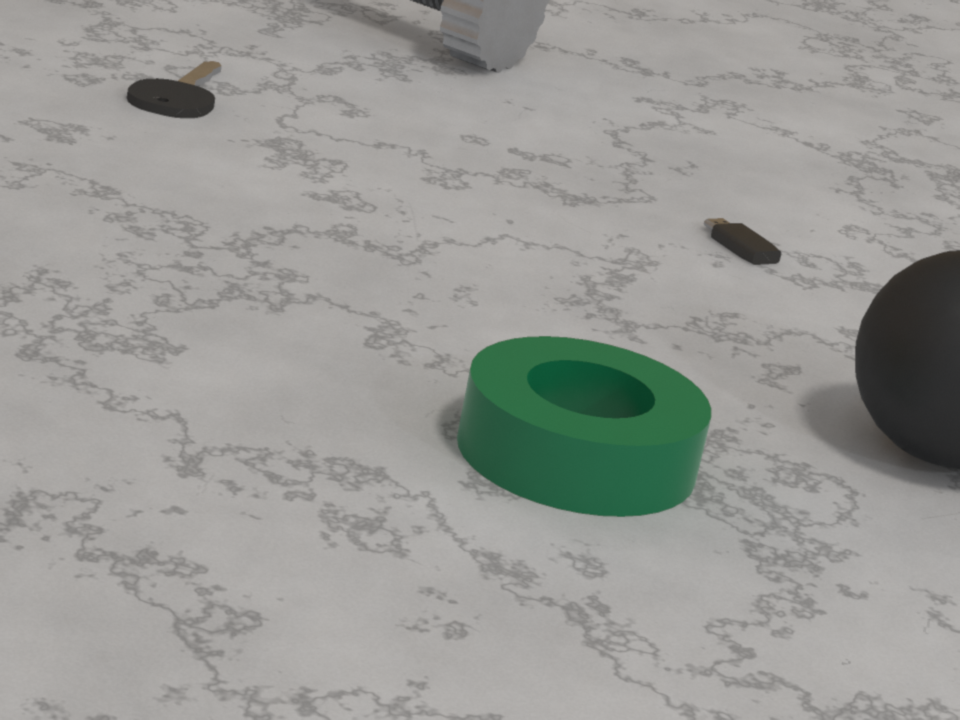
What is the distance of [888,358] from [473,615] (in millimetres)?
149

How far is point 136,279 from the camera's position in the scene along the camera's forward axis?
0.63 m

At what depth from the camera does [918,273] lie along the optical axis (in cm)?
59.8

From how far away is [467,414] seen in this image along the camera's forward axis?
56.8 cm

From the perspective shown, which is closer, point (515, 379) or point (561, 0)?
point (515, 379)

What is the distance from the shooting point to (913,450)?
1.974 ft

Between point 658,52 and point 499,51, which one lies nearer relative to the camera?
point 499,51

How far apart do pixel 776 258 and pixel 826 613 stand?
22.0 cm

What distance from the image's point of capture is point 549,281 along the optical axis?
2.249 ft

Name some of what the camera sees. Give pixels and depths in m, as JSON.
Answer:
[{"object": "plug", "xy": [743, 242], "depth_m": 0.730}]

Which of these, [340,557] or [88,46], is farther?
[88,46]

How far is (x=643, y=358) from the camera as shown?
0.60 metres

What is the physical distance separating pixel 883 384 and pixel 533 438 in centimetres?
10.1

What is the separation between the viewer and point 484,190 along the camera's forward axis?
2.451 feet

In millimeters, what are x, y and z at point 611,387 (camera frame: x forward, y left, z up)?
(589, -33, -7)

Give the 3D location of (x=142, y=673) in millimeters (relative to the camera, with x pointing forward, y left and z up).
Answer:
(458, 66, -61)

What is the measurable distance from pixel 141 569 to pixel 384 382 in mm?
123

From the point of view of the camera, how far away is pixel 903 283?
598 millimetres
